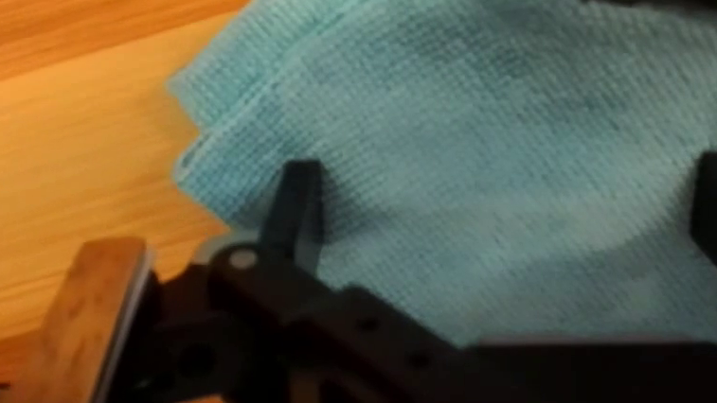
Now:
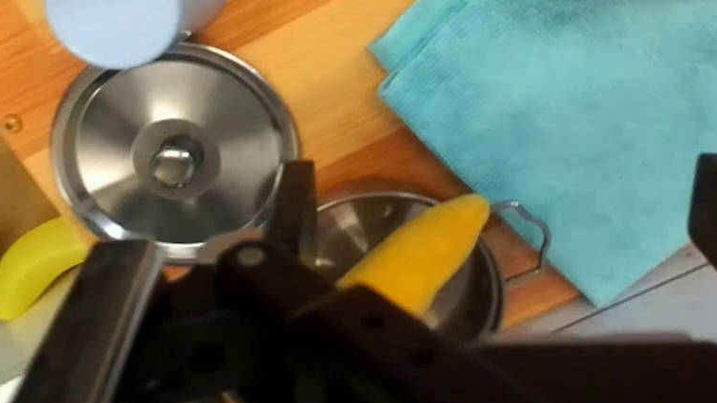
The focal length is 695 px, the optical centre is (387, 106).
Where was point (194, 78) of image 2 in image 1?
out of view
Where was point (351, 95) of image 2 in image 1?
[3, 246]
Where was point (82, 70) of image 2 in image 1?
out of view
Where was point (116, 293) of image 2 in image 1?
on the gripper
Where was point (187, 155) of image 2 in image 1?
out of view
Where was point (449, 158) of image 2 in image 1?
hidden
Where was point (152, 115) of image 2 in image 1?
out of view
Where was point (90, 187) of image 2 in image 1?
out of view
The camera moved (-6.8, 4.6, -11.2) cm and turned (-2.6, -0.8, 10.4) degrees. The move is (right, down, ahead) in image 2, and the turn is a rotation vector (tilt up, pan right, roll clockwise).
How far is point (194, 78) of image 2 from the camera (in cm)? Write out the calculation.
Match in image 1: out of view, so can't triangulate
Depth ~ 27.2 cm
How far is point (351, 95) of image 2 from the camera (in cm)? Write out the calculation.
Match in image 1: (3, 246)
Lens distortion: small
With the camera's turn undone = (3, 246) rotated by (2.6, 0.8, -10.4) degrees = (47, 277)
Parallax in x = 47 - 351 = -304 px
Pixels from centre = 47 - 387 = -340 px
Depth = (focal length * move right - pixels from centre * move ahead) / parallax = (695 * (-6.8) - (-340) * (-11.2)) / (-304) = (-4726 - 3808) / (-304) = -8534 / (-304) = 28.1 cm
